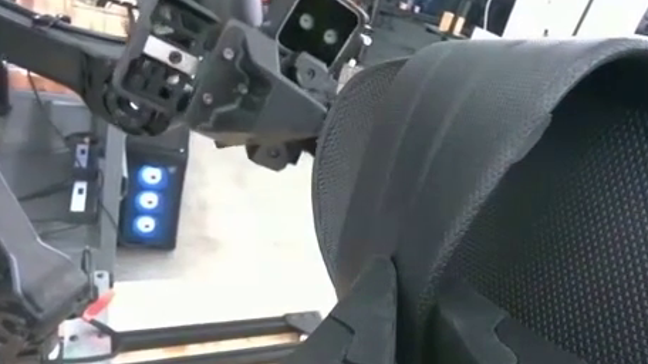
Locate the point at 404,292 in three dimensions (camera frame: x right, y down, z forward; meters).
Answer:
(0.016, 0.022, 0.093)

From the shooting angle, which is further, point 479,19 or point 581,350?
point 479,19

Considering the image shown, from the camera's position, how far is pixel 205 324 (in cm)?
68.5

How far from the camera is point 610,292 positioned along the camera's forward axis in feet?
0.41

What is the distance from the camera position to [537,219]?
14.3 centimetres

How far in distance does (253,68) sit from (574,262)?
0.18 metres

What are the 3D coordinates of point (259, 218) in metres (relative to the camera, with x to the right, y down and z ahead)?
(-0.355, 0.204, 2.641)

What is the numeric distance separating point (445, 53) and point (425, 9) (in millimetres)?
5063

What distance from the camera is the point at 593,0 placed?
383.6 centimetres

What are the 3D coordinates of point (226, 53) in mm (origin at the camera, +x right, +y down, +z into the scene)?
(-49, -66, 247)

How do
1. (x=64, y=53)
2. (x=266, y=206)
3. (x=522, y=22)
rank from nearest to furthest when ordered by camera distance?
(x=64, y=53) → (x=266, y=206) → (x=522, y=22)

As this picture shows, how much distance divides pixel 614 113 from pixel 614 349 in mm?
69

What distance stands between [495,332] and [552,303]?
3.21 inches

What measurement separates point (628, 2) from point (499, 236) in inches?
180.44

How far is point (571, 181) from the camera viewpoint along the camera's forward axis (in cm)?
14.0

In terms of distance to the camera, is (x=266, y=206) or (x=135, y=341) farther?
(x=266, y=206)

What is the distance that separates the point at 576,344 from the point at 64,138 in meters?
2.42

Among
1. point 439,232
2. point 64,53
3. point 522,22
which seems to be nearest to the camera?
point 439,232

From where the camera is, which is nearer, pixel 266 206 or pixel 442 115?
pixel 442 115

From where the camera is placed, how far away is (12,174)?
1951 mm

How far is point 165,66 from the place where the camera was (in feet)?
0.86

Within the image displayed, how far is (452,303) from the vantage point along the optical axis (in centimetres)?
7.8

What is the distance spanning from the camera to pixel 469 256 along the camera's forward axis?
0.499 feet
